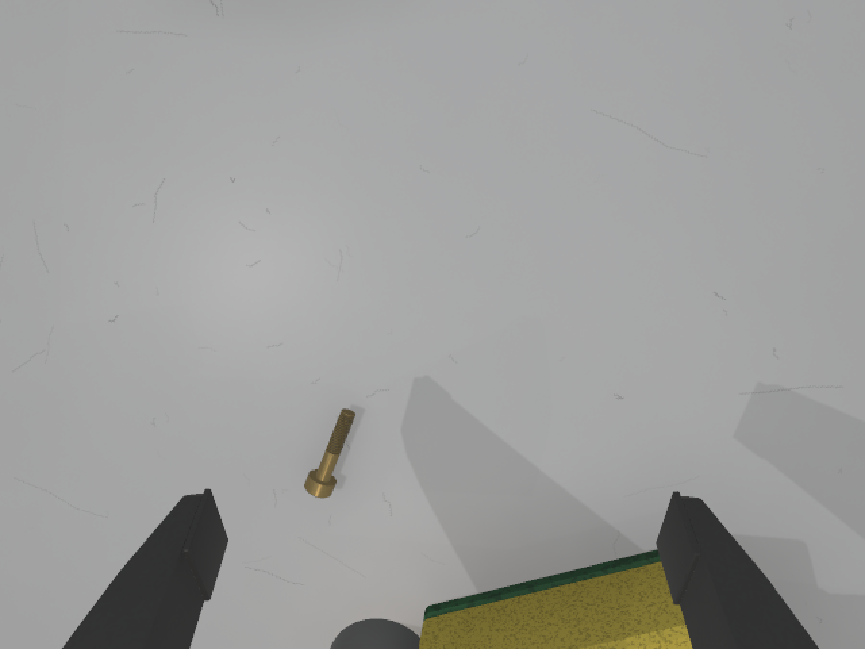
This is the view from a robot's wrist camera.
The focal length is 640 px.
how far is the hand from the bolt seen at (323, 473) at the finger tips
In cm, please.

~8.0 cm

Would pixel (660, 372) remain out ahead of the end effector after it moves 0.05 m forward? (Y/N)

Y

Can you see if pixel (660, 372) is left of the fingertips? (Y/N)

N

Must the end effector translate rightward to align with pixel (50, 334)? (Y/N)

N

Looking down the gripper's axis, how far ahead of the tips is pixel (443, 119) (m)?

~0.105 m

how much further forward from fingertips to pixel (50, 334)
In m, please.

~0.083 m

